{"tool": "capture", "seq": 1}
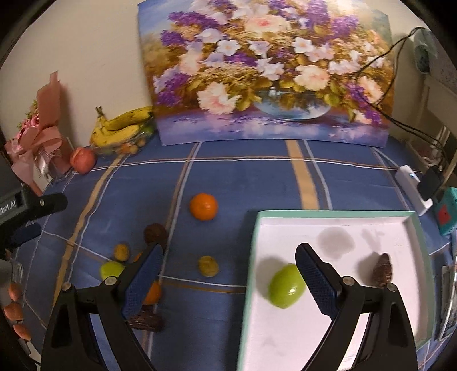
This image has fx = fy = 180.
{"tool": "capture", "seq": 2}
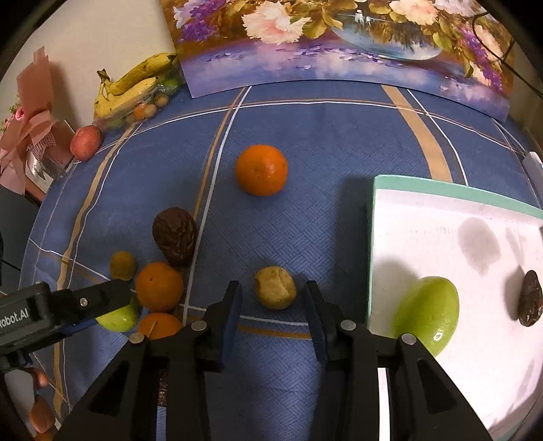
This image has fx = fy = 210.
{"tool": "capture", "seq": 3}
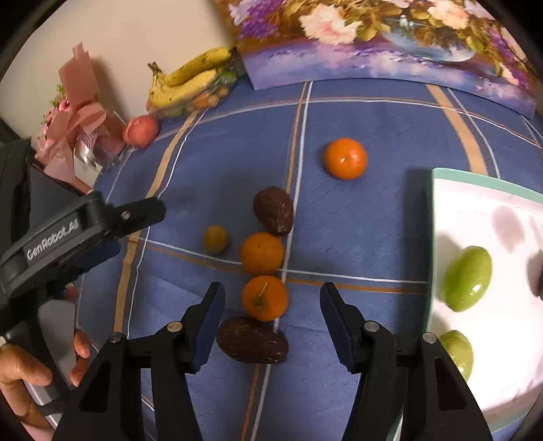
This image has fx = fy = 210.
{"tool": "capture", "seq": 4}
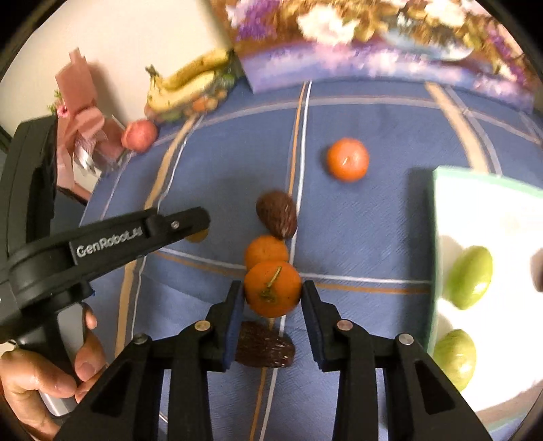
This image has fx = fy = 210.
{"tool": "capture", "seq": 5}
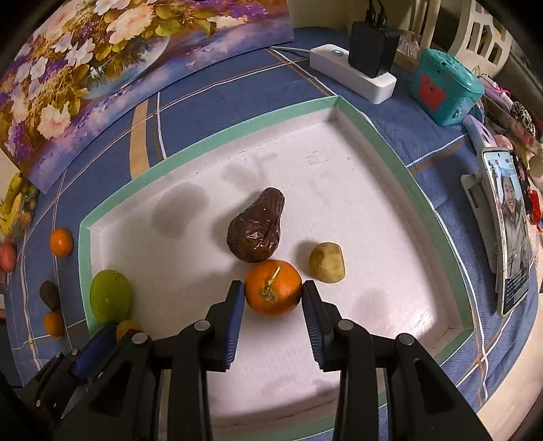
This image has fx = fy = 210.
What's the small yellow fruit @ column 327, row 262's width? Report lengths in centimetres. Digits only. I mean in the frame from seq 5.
2.3
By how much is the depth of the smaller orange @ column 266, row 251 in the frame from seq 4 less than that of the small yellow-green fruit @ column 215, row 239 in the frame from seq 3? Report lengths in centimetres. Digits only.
2.9
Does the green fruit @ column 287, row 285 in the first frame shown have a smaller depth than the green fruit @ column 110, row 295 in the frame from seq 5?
No.
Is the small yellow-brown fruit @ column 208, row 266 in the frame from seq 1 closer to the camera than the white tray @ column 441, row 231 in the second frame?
No.
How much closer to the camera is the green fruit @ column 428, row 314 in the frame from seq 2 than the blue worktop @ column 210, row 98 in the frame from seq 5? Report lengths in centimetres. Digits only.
13.6
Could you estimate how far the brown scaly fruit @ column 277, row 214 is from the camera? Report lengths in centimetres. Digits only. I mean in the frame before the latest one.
16.9
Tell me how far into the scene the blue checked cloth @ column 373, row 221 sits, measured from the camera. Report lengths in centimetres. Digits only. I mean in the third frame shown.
16.0
